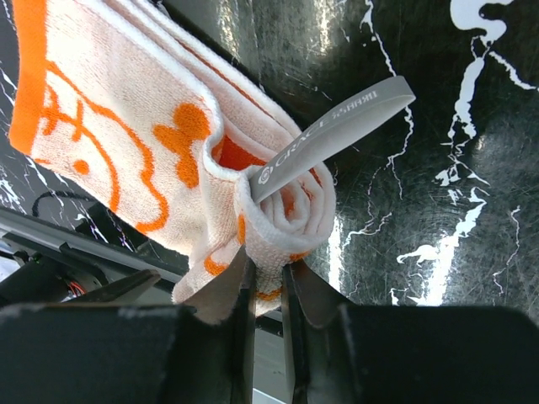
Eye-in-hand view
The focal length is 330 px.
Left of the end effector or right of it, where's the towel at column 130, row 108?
Left.
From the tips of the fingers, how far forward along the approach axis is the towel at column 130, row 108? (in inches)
2.2 inches.
